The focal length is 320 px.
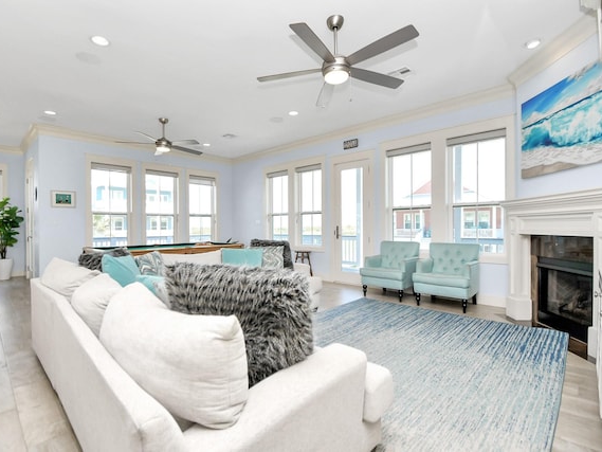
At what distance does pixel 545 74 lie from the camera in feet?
11.2

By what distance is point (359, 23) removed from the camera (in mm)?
2744

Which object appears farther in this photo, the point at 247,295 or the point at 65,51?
the point at 65,51

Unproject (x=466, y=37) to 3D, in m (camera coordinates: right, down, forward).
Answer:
(1.55, -1.77, 3.01)

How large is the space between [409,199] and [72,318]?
4.68 metres

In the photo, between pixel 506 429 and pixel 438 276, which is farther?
pixel 438 276

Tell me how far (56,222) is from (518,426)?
262 inches

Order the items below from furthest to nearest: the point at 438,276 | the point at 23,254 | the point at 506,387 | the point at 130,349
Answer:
the point at 23,254
the point at 438,276
the point at 506,387
the point at 130,349

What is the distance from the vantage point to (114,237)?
244 inches

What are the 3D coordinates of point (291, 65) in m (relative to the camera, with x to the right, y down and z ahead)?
(-0.11, -1.75, 3.42)

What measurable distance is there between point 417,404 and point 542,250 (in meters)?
2.56

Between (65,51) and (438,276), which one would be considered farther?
(438,276)

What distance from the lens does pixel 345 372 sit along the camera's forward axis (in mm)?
1220

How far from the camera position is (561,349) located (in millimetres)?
2768

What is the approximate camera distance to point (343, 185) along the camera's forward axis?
6006 mm

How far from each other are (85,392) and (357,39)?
3.28 metres

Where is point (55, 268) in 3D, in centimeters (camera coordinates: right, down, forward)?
(-185, 32, 231)

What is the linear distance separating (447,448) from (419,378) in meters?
0.69

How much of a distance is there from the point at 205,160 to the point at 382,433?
7.06m

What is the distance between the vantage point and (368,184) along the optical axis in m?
5.56

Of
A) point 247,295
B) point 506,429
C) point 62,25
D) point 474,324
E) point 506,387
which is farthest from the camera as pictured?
point 474,324

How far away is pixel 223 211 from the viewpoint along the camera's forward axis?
7994 mm

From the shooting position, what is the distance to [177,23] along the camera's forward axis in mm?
2694
